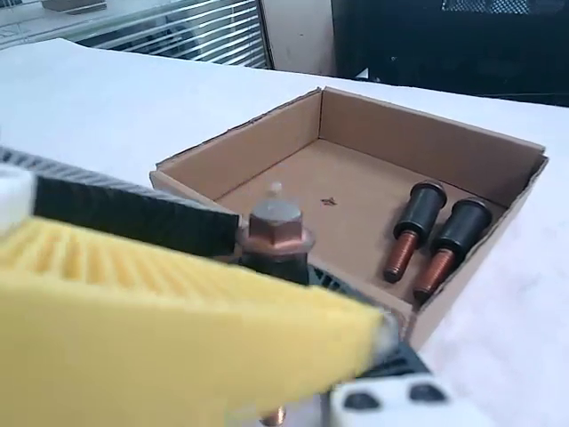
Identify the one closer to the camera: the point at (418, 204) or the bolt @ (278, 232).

I'd say the bolt @ (278, 232).

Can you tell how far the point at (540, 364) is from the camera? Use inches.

Depth: 6.9 inches.

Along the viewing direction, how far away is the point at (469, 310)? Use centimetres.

Roughly 20.1 centimetres.

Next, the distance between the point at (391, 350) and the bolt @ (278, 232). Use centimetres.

About 4.0 centimetres, straight-line.

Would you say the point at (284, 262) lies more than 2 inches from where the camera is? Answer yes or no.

Yes.

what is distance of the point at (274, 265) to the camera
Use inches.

About 4.2 inches.

